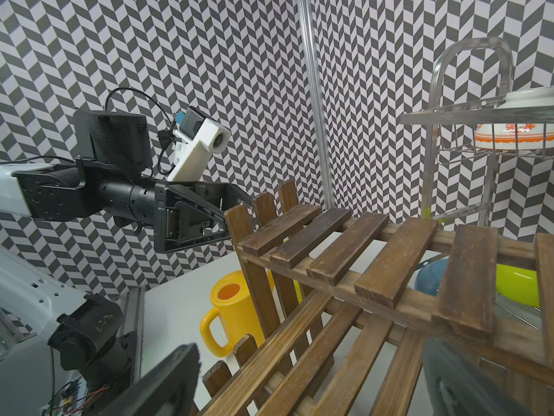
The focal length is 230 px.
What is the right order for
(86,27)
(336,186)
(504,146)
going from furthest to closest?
(336,186) → (86,27) → (504,146)

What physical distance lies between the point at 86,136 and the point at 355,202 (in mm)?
735

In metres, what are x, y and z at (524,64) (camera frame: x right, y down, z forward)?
(0.401, -0.218, 0.360)

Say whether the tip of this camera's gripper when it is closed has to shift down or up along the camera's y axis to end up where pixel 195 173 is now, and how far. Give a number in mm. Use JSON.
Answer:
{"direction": "up", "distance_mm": 94}

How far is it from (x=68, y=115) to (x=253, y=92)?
0.481m

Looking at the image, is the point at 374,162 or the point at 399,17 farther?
the point at 374,162

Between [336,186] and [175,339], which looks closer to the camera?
[175,339]

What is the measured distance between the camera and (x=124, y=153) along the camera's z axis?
0.279 m

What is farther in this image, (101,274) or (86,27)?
(101,274)

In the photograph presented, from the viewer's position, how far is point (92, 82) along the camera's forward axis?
590 millimetres

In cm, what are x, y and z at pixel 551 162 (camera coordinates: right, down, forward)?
(46.7, -7.3, 37.0)

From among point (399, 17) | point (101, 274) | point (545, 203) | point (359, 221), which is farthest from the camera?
point (101, 274)

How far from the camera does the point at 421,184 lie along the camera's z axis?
572 mm

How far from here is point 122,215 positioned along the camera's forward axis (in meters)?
0.299

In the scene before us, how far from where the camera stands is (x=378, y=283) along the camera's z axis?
155 mm

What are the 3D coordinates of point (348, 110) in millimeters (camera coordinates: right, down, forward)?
(222, -278, 713)

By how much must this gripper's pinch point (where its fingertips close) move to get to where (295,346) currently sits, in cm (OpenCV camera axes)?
(1.2, 9.6, 17.2)

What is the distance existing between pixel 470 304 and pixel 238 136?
0.751 meters

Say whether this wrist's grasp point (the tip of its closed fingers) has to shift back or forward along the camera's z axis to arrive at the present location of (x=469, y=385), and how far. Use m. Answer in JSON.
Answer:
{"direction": "back", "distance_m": 0.031}

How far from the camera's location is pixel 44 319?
373mm

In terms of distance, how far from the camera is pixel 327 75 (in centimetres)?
74.3

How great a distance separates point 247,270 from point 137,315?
49.6 centimetres

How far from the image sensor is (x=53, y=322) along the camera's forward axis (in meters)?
0.374

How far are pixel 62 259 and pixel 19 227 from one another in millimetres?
109

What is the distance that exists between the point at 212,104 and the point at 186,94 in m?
0.075

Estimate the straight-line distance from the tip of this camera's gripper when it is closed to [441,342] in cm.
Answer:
5.2

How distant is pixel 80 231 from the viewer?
63.8 centimetres
